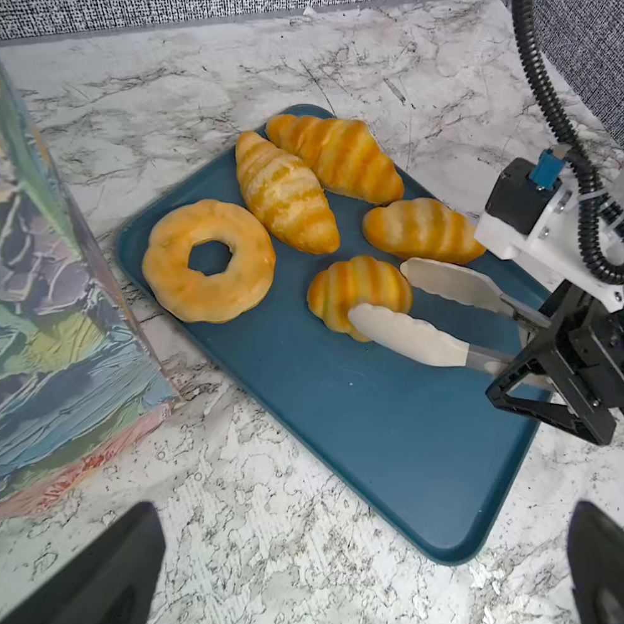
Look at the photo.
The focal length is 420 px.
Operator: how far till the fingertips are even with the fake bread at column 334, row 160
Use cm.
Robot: About 35.1 cm.
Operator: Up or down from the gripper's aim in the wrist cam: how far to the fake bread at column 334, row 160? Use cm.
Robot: 0.6 cm up.
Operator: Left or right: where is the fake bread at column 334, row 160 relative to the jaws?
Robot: Left.
